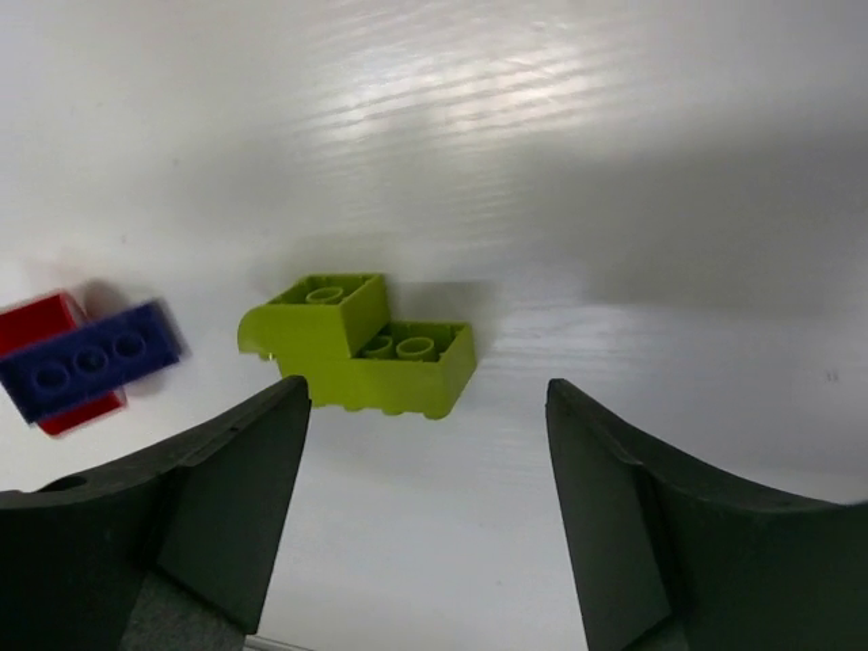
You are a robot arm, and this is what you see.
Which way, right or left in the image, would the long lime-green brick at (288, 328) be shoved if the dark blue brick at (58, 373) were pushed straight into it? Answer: right
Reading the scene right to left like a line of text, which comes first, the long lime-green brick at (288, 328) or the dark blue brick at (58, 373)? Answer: the long lime-green brick
